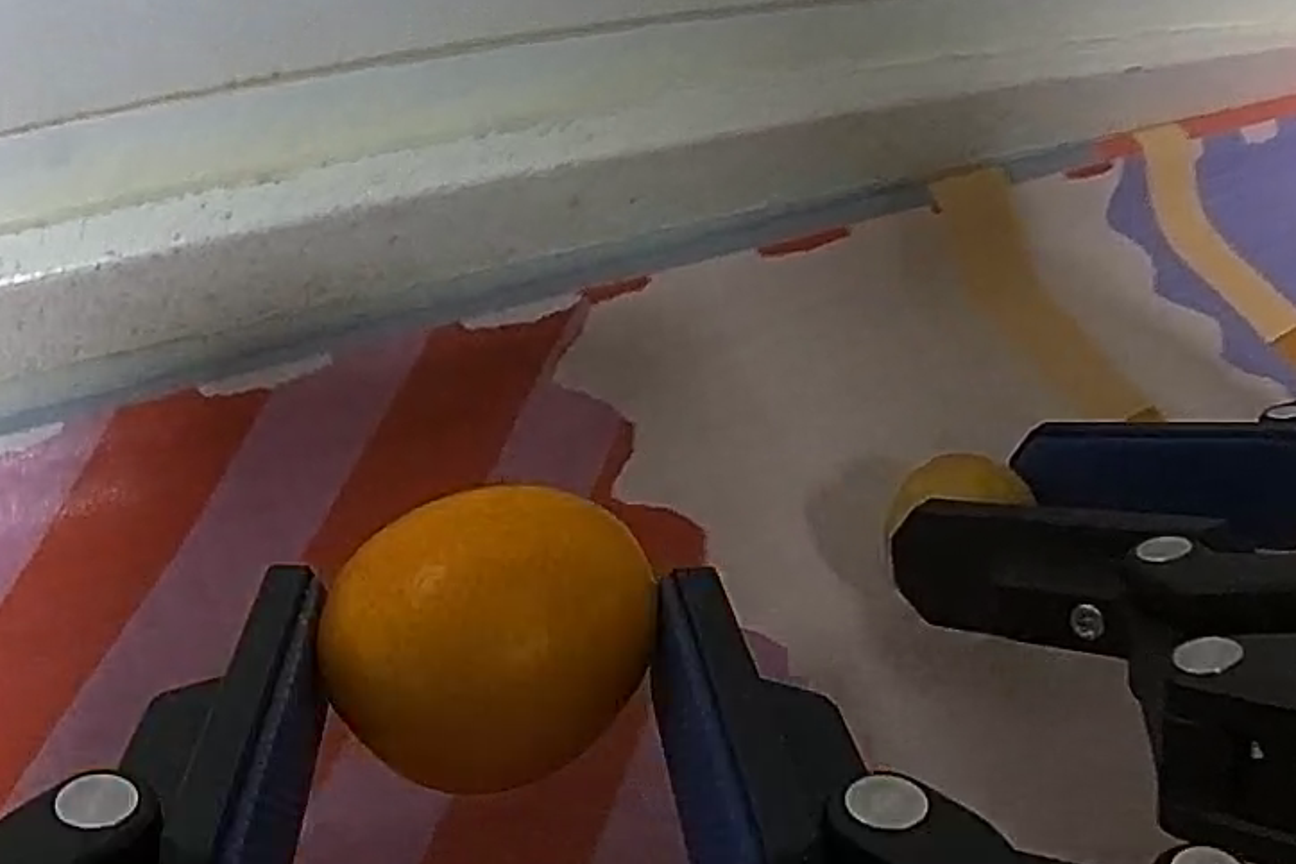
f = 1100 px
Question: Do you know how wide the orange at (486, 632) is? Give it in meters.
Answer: 0.04

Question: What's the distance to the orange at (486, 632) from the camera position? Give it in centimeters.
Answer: 10

